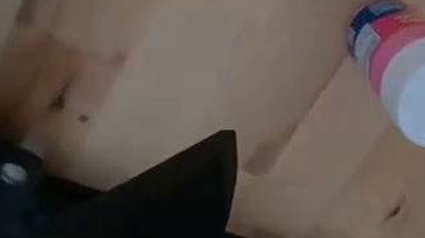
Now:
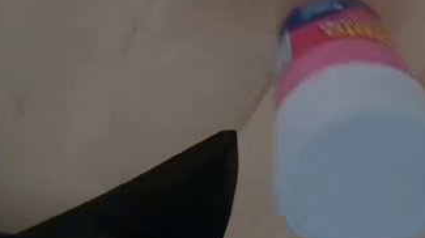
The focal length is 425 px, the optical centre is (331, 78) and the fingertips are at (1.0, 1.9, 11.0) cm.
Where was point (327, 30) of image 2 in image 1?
[401, 20]
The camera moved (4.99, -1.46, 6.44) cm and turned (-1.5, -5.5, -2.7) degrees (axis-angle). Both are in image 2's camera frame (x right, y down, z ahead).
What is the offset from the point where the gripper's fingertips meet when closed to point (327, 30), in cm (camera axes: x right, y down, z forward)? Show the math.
In image 1: (401, 20)
Lens distortion: small
Without the rotation = (401, 20) rotated by (1.5, 5.5, 2.7) degrees = (447, 12)
Disparity in x = 447 − 327 = 120 px
Pixels from centre = 447 − 331 = 116 px
Depth = (focal length × move right − pixels from centre × move ahead) / disparity = (425 × 4.99 − 116 × 6.44) / 120 = (2120.75 − 747.04) / 120 = 1373.71 / 120 = 11.4 cm
Right of the camera = (x − centre x) × depth / focal length = (327 − 331) × 11.4 / 425 = -0.1 cm
Down from the camera = (y − centre y) × depth / focal length = (30 − 78) × 11.4 / 425 = -1.3 cm
From the fingertips = (right, down, depth) − fingertips = (-0.1, -1.3, 11.4) − (1.0, 1.9, 11.0) = (-1.1, -3.2, 0.4) cm
Between the fingers? no
